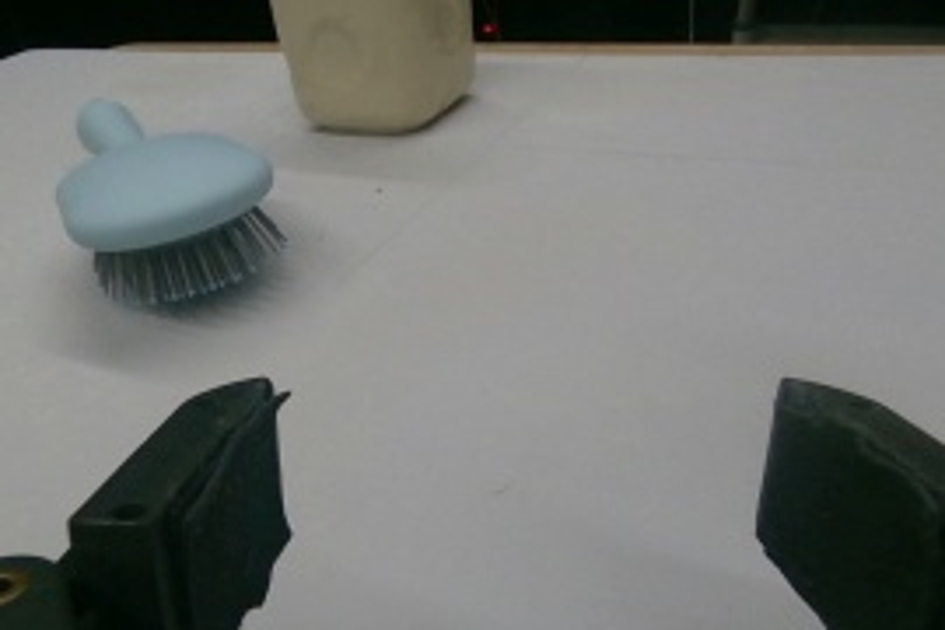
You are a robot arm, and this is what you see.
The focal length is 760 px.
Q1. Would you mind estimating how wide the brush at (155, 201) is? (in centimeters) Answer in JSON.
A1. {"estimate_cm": 7.4}

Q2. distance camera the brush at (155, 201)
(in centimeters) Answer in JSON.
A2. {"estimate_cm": 23.0}

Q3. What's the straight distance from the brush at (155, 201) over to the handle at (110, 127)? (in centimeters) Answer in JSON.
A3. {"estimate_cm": 10.6}

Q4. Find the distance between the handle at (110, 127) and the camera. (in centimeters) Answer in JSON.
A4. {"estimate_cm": 30.8}

